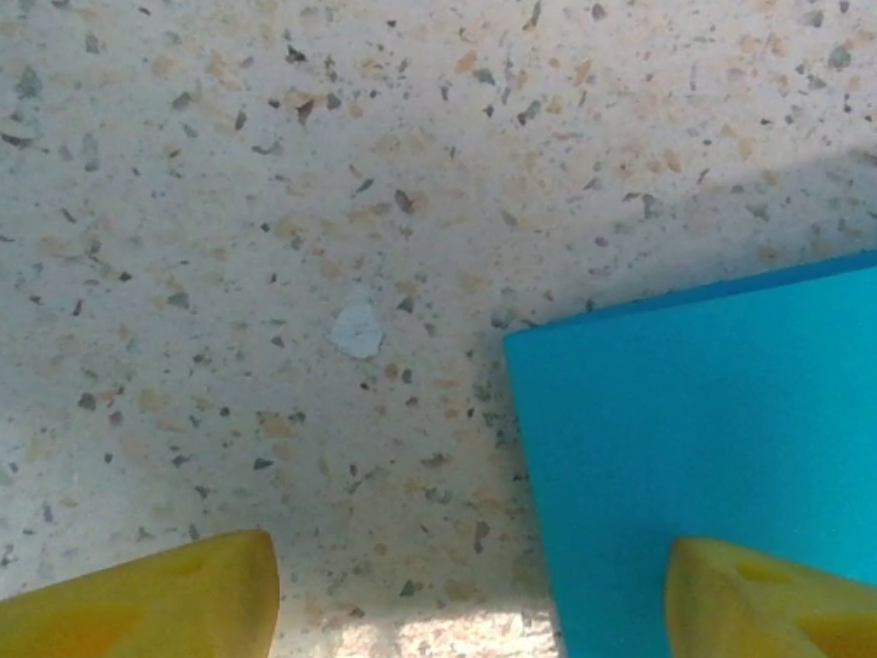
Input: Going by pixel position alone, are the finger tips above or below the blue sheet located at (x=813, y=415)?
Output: below
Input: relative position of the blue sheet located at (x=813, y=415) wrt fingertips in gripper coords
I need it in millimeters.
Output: 50 to the right; 16 up; 15 forward
